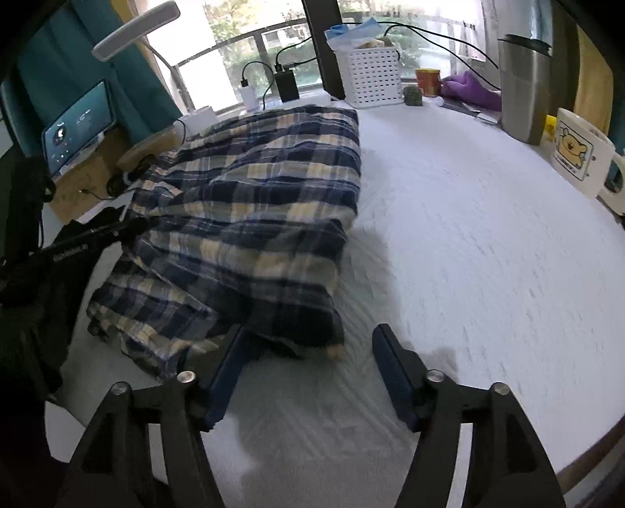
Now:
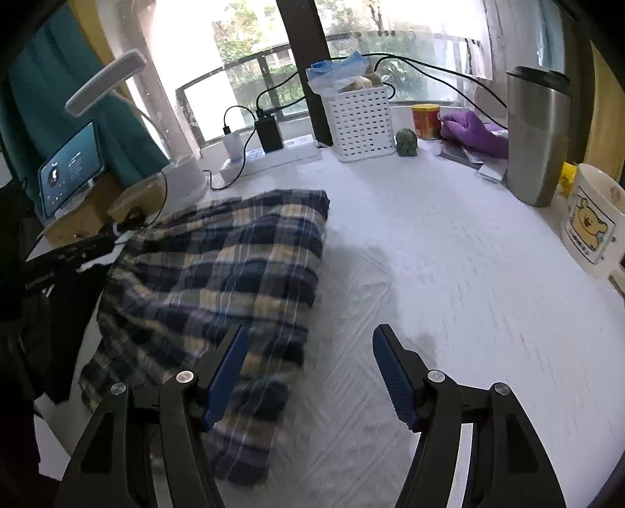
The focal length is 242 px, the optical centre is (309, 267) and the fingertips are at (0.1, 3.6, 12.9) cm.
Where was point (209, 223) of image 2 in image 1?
[253, 128]
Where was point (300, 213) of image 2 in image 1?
[340, 117]
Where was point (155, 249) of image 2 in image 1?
[191, 158]
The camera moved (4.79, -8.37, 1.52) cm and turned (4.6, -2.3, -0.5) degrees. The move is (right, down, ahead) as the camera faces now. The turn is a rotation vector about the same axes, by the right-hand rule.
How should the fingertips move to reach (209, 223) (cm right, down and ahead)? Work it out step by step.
Same point in image 1: (253, 128)
Lens distortion: too large to triangulate
Estimated depth ≈ 21.2 cm
Right of the camera ≈ -9.4 cm
Down from the camera ≈ -4.1 cm
Offset = (right, down, depth) − fingertips = (-9.4, -4.1, 21.2) − (0.1, 3.6, 12.9) = (-9.5, -7.7, 8.3) cm
Between the fingers? no
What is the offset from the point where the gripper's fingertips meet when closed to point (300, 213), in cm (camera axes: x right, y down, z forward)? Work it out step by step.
Same point in image 1: (340, 117)
Lens distortion: too large to triangulate
Estimated depth ≈ 20.8 cm
Right of the camera = (x − centre x) × depth / focal length = (300 − 309) × 20.8 / 242 = -0.8 cm
Down from the camera = (y − centre y) × depth / focal length = (213 − 267) × 20.8 / 242 = -4.6 cm
Offset = (right, down, depth) − fingertips = (-0.8, -4.6, 20.8) − (0.1, 3.6, 12.9) = (-0.9, -8.2, 7.9) cm
Between the fingers? no
